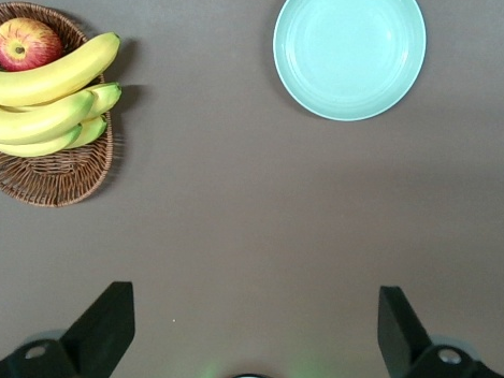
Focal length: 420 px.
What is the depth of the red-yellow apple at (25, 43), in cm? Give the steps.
Real size ≈ 6.0 cm
Edge pixels: (18, 18), (33, 66)
Apparent size = √((33 - 18)² + (66 - 18)²) = 50 px
Depth = focal length · real size / apparent size = 420 · 6.0 / 50 = 50.4 cm
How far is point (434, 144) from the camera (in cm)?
59.7
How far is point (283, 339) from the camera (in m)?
0.680
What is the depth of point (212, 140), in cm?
60.0
